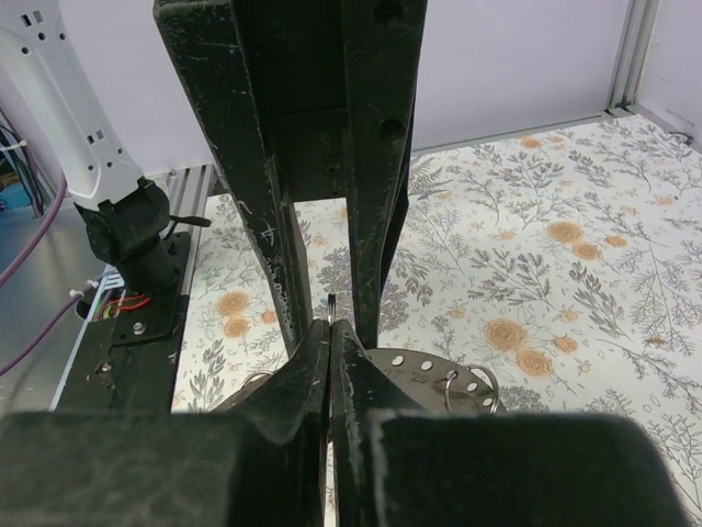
The spot at pixel x=419, y=163 lies at roughly seventy-four centimetres from the camera.
The spot at pixel x=109, y=26 lies at roughly sixty-seven centimetres from the camera.
The spot at pixel x=337, y=49 lies at roughly fourteen centimetres from the camera.
The spot at pixel x=393, y=281 lies at roughly fifty-five centimetres from the camera.
The spot at pixel x=211, y=45 lies at roughly twelve centimetres from the camera.
